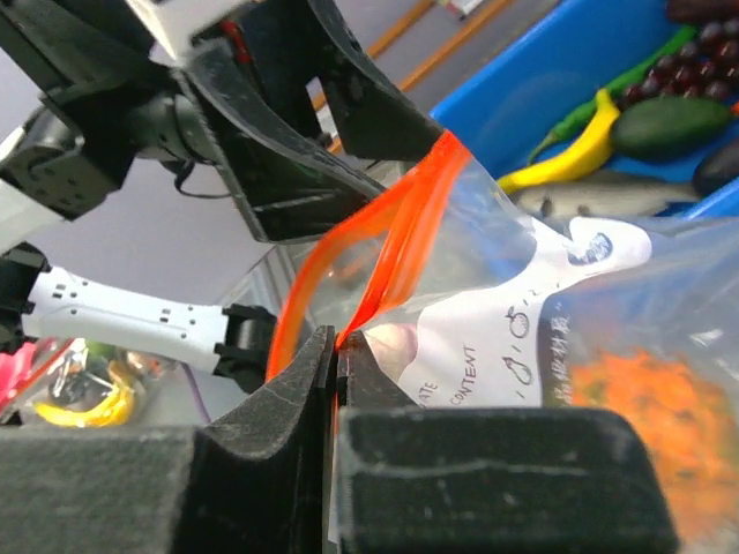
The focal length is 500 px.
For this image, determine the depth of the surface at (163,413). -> 33.3 inches
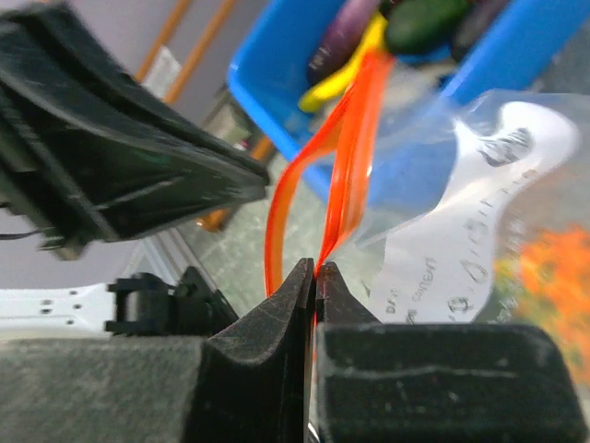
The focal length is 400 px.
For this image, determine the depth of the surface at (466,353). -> 1.3 inches
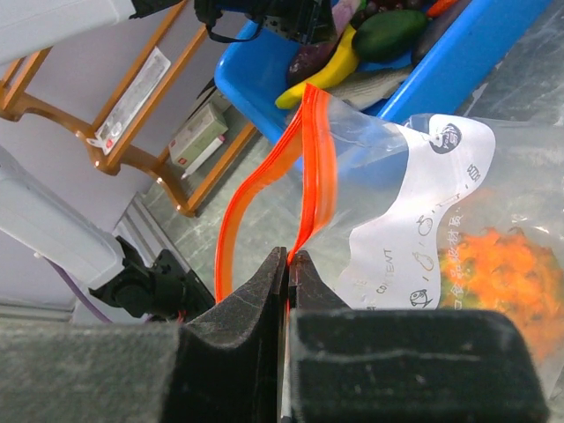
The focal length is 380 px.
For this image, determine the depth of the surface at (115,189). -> 31.5 inches
